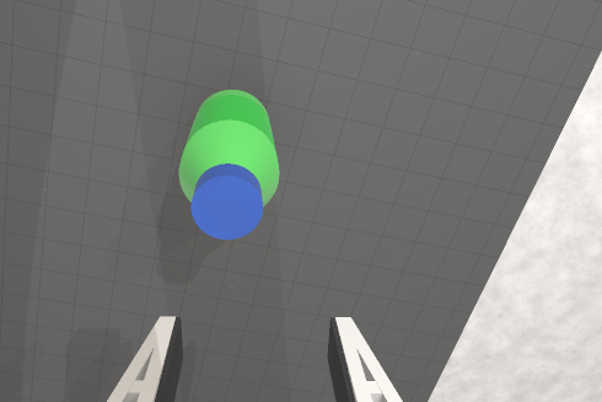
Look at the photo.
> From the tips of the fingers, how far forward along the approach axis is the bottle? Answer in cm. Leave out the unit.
8.0
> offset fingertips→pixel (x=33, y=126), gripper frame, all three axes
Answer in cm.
left by 14.5, up by 0.9, forward by 17.9
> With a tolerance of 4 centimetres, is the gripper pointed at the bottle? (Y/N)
Y
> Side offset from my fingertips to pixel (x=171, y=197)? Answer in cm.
left by 6.0
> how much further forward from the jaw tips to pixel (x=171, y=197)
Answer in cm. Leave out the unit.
18.3
